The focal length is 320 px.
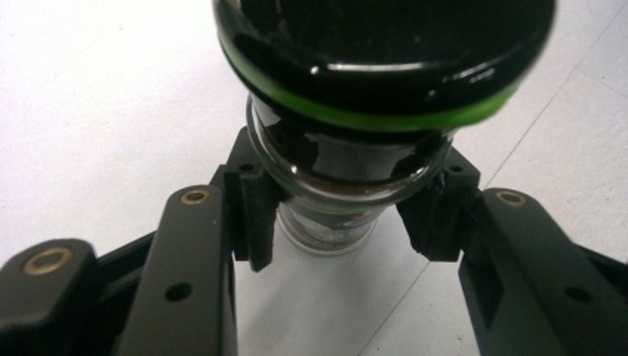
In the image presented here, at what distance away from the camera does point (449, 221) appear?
67 millimetres

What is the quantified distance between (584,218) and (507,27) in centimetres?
14.9

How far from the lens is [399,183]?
0.056m

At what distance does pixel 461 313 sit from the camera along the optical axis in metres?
0.123

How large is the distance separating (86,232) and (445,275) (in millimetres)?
147

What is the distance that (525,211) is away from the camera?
0.058 m

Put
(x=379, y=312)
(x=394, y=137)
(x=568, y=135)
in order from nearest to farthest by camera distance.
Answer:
1. (x=394, y=137)
2. (x=379, y=312)
3. (x=568, y=135)

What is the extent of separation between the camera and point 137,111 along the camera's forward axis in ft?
0.500

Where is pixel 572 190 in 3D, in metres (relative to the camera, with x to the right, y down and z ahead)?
(0.116, 0.006, 0.143)

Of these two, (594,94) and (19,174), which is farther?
(594,94)

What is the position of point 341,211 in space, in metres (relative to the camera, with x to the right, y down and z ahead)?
(0.005, 0.007, 0.064)

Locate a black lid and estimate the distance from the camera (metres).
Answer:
(384, 60), 0.030 metres

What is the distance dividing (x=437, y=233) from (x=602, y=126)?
0.489 ft

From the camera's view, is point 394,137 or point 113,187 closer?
point 394,137

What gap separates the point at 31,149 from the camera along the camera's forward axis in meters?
0.144

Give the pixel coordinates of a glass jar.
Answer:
[326, 190]

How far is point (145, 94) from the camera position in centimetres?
15.6

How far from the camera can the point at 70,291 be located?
42 mm

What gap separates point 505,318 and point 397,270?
8.2 centimetres
